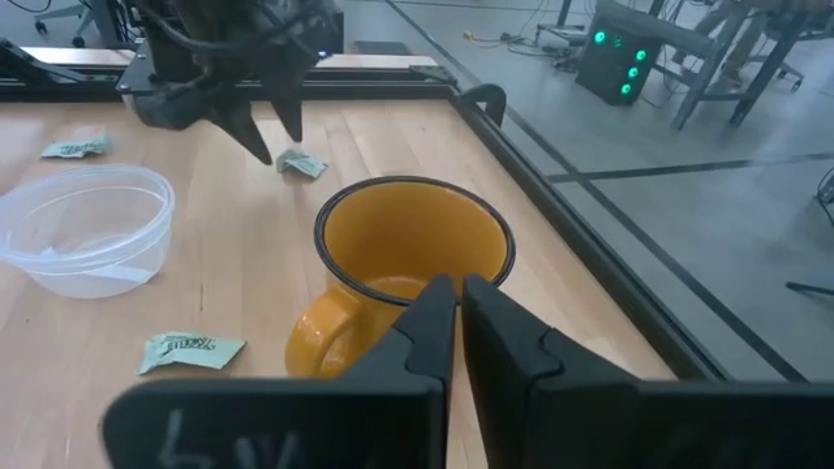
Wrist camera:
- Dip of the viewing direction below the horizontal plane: 39 degrees
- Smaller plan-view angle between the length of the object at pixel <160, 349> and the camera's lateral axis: 0 degrees
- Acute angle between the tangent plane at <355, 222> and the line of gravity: 16 degrees
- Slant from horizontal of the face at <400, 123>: 0 degrees
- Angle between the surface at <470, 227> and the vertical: 19 degrees
